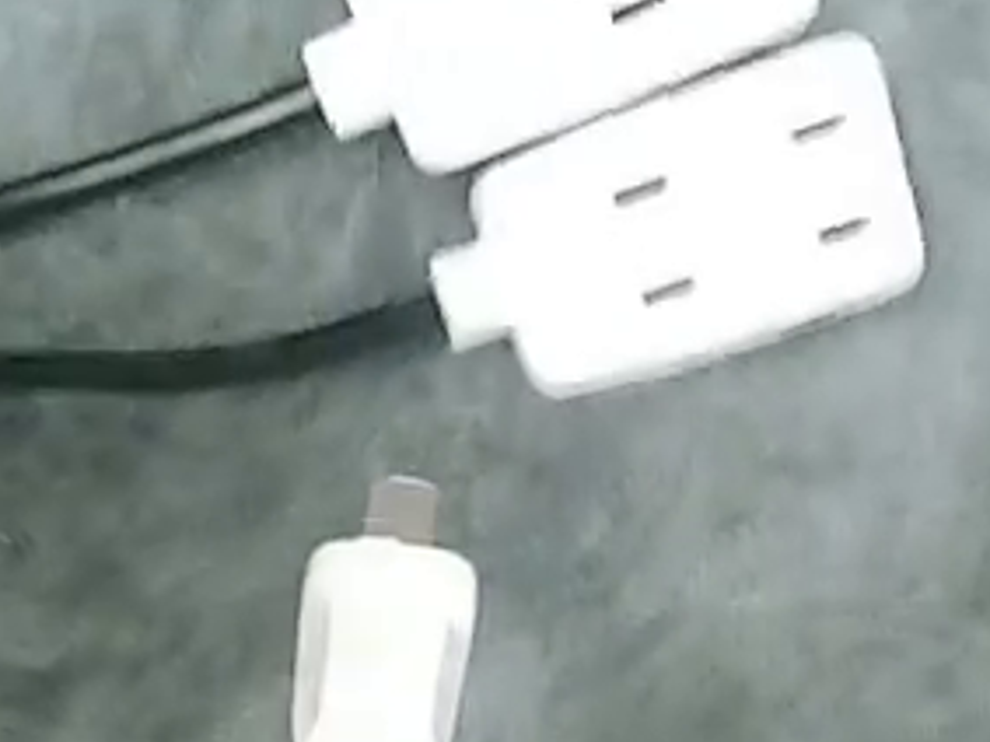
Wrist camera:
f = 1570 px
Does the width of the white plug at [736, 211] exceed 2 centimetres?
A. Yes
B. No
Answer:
A.
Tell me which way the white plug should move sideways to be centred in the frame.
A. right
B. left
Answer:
B.
